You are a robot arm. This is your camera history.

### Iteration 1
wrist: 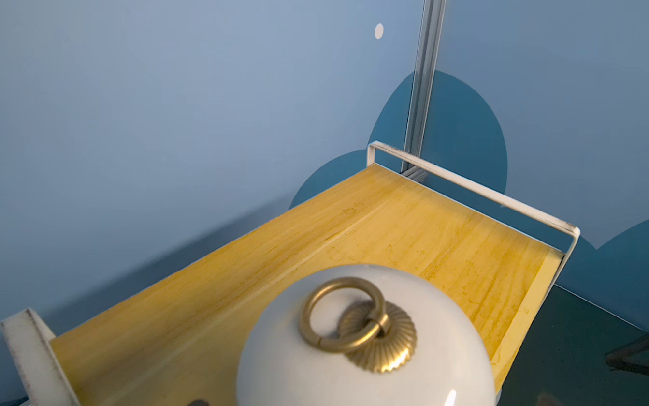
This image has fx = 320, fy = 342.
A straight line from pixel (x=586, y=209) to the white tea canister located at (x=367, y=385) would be 0.739 metres long.

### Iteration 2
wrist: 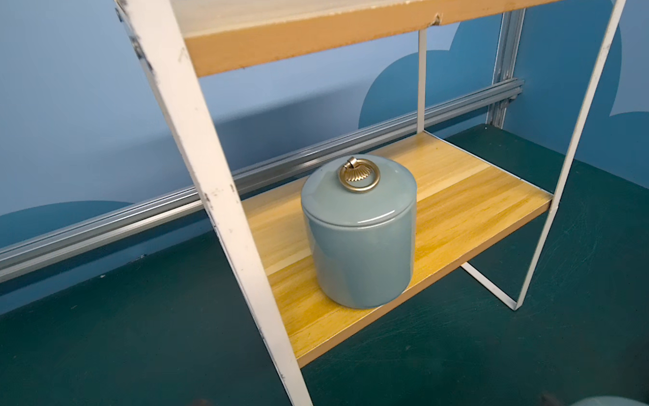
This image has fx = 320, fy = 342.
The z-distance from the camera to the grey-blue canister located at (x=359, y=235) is 0.180 metres.
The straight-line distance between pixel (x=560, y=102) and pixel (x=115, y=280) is 0.891 metres.
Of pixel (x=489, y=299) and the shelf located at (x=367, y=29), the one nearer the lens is the shelf located at (x=367, y=29).
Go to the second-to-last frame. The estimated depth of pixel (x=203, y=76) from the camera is 0.430 metres.
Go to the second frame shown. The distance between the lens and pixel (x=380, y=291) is 0.207 metres.
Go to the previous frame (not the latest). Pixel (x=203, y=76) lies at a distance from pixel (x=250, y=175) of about 0.156 metres.
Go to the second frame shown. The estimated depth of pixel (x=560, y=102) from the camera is 0.654 metres.
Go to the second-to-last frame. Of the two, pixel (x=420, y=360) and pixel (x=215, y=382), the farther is pixel (x=215, y=382).
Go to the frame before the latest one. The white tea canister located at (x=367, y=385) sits 0.077 metres from the camera.
